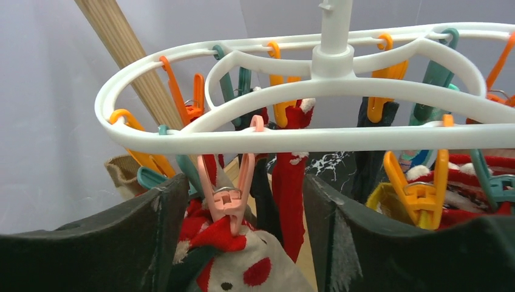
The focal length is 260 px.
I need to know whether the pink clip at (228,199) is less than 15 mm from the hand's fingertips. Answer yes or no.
No.
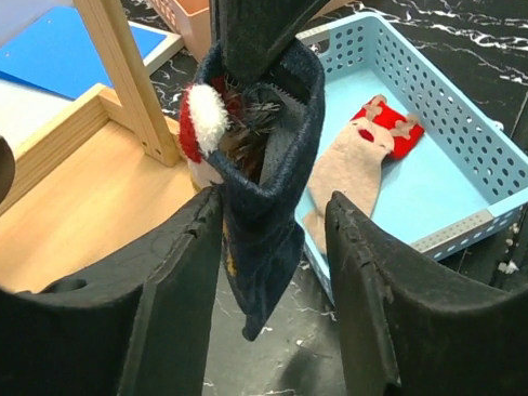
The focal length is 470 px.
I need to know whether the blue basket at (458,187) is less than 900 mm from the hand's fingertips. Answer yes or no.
Yes.
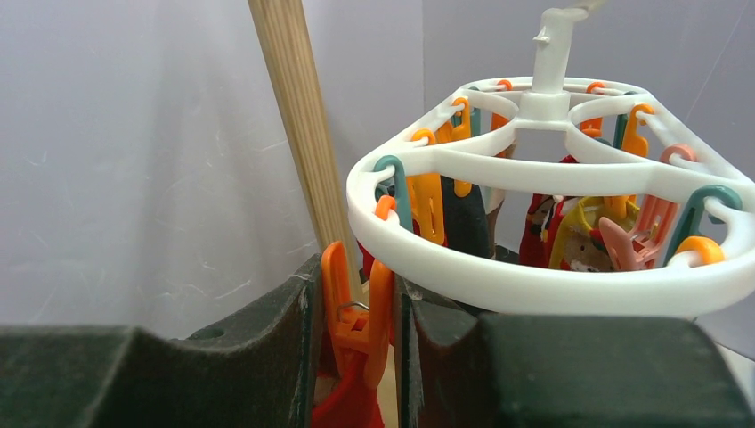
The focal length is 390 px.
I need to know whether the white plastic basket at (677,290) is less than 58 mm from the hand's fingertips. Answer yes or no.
No.
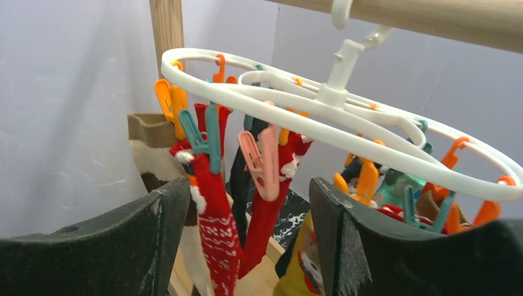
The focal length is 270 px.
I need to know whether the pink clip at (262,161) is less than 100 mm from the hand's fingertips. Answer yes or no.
Yes.
